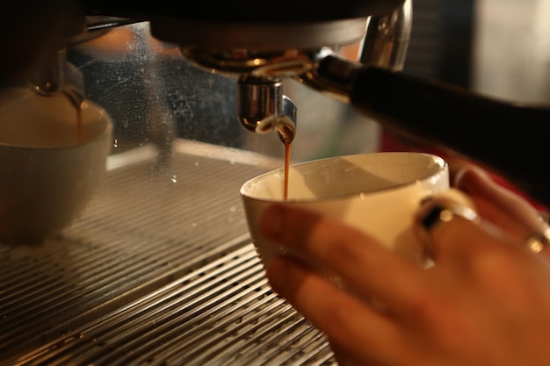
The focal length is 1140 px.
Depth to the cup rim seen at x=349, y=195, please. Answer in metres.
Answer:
The depth is 0.506 metres.
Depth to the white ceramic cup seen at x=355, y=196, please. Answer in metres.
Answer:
The depth is 0.472 metres.
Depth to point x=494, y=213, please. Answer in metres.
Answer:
The depth is 0.528 metres.
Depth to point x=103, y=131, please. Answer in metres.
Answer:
The depth is 0.616 metres.
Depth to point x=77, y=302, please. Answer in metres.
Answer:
The depth is 0.613 metres.
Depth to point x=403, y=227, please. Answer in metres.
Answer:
The depth is 0.470 metres.
